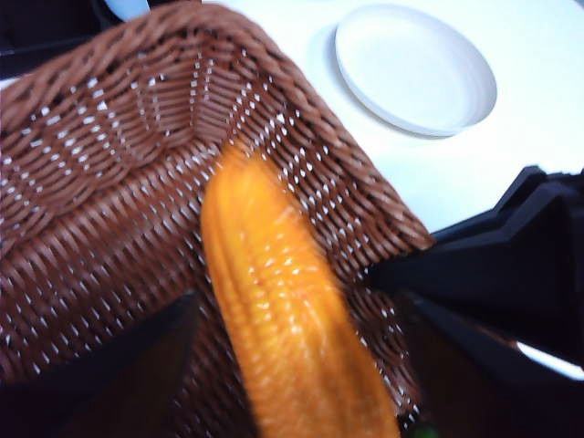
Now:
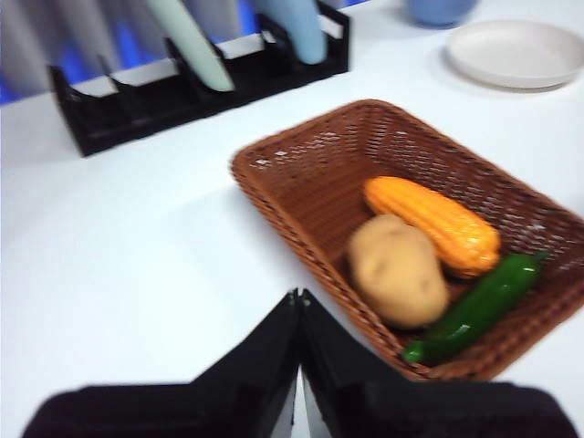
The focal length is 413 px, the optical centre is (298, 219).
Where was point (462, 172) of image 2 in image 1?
hidden
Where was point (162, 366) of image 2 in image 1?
out of view
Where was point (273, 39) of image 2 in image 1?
out of view
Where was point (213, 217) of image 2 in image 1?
out of view
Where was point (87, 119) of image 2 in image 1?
out of view
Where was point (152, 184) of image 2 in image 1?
out of view
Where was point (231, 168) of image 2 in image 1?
out of view
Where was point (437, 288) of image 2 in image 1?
out of view
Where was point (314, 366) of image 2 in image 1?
on the gripper
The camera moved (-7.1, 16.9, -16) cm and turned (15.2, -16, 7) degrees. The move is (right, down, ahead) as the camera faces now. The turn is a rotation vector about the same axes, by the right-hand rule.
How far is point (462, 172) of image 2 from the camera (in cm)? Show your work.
Match in image 1: hidden, so can't triangulate
Depth by eye ≈ 39.0 cm
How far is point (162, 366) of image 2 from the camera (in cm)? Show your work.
Match in image 1: out of view, so can't triangulate
Depth by eye ≈ 32.6 cm
